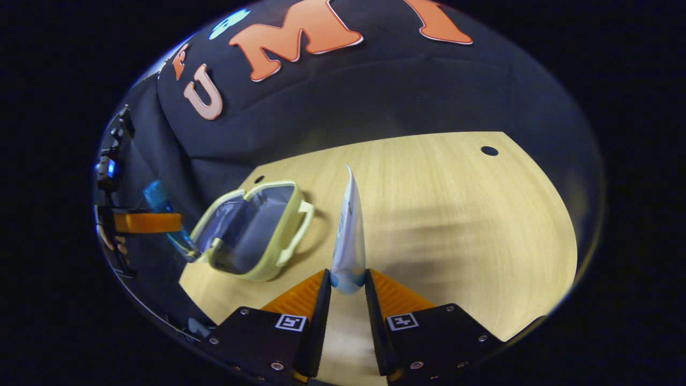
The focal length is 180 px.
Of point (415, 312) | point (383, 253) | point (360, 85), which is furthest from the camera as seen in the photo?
point (360, 85)

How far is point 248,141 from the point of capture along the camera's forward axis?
635mm

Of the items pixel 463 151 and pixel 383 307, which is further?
pixel 463 151

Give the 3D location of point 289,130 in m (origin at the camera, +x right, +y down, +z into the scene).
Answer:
(-0.203, -0.285, 0.576)

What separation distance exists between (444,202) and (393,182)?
5.48 inches

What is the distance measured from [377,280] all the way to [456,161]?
1.390 ft

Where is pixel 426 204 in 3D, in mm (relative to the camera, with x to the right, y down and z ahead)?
(172, 15, 329)

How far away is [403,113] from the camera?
0.45m

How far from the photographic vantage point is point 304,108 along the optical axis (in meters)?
0.48

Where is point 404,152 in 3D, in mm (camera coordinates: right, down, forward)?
(182, -156, 483)

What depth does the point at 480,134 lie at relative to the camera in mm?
421

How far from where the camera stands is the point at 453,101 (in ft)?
1.17

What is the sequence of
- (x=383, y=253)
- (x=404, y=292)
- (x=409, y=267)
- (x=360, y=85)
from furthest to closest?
1. (x=360, y=85)
2. (x=383, y=253)
3. (x=409, y=267)
4. (x=404, y=292)

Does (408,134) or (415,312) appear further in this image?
(408,134)

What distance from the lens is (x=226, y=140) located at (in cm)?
63.1

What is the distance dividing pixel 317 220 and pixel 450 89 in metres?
0.56

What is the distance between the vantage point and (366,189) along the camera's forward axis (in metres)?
0.42

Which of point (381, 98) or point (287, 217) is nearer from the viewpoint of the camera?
point (287, 217)

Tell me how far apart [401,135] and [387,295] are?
55.6cm

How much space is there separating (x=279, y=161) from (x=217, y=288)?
0.64m

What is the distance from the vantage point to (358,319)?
0.21m

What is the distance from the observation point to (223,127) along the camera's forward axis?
0.56 metres

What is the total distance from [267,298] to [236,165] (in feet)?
2.61
